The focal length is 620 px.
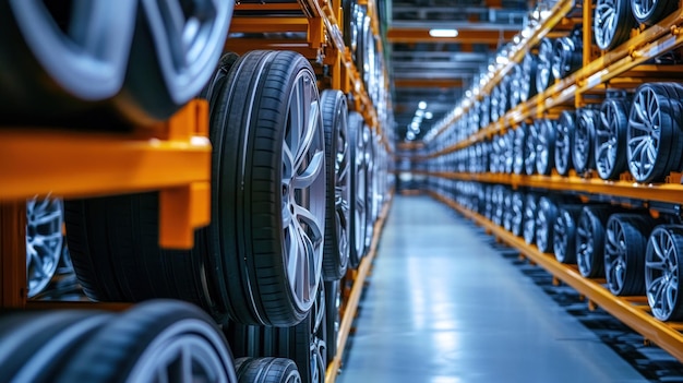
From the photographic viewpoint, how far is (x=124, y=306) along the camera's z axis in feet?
4.98

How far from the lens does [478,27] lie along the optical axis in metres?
11.8

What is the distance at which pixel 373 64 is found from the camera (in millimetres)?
7617

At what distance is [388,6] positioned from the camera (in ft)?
38.0

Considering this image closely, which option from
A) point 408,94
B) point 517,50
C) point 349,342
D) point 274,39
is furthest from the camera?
point 408,94

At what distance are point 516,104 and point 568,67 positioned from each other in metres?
2.57

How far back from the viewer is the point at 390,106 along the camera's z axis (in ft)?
57.8

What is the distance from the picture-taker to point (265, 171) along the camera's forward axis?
70.1 inches

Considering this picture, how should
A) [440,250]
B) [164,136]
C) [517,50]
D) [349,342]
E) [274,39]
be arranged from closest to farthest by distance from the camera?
[164,136] → [274,39] → [349,342] → [517,50] → [440,250]

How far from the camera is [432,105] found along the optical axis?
2644 cm

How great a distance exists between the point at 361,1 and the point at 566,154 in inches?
95.8

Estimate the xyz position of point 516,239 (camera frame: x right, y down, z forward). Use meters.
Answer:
(2.29, 0.63, 8.07)

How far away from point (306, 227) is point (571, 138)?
3624 mm

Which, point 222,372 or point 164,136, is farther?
point 222,372

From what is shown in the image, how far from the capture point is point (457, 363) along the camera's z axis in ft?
13.2

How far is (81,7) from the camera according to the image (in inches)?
33.0

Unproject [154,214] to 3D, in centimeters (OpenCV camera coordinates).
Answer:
(-51, 6, 167)

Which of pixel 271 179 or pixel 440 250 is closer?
pixel 271 179

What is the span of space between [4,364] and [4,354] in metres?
0.02

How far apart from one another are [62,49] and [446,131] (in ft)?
62.7

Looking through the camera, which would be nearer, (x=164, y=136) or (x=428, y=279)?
(x=164, y=136)

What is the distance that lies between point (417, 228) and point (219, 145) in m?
11.5

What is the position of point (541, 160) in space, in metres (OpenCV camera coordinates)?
(2.18, -0.33, 6.72)
